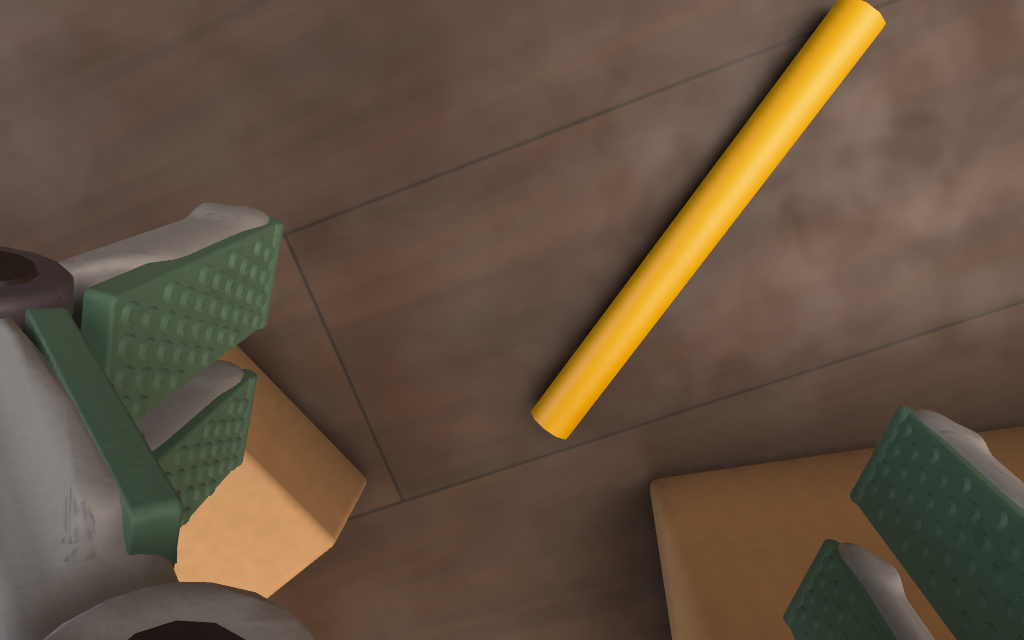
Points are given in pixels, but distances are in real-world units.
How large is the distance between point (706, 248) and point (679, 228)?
0.012 m

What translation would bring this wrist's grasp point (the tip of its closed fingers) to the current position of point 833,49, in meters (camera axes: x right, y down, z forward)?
(0.097, -0.110, 0.093)

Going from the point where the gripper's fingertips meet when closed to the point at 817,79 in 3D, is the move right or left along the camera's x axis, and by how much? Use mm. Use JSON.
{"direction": "right", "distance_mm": 93}

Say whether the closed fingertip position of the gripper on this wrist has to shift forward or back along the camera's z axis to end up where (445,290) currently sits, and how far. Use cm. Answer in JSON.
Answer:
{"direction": "forward", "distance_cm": 13.6}

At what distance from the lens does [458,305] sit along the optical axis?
26.5 cm

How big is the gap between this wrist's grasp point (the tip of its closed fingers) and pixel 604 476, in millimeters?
161

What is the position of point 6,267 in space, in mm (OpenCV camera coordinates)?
(-52, -5, 70)

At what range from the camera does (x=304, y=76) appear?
247 mm

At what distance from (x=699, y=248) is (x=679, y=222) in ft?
0.039

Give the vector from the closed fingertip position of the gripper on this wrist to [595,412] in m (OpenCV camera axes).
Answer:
(0.026, 0.016, 0.146)

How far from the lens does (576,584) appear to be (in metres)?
0.292

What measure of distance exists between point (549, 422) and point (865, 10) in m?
0.175

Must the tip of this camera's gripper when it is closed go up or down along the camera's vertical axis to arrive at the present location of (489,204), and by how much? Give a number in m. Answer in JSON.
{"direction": "up", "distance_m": 0.065}

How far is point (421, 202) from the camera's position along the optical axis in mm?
256

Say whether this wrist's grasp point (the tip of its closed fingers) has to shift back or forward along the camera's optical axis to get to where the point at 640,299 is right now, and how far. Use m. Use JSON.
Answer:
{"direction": "forward", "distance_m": 0.116}

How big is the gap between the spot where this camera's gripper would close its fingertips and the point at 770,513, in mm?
145

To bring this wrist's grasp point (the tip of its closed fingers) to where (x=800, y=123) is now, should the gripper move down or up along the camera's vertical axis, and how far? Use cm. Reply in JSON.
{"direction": "up", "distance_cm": 8.7}

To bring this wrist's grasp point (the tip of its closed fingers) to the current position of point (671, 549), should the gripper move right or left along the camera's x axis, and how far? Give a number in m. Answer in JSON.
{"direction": "right", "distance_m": 0.046}

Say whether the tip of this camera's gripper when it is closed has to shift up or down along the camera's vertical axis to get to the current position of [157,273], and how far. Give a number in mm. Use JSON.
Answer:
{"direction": "up", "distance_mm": 27}

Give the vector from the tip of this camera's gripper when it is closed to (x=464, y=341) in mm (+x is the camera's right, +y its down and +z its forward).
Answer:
(-27, -13, 141)
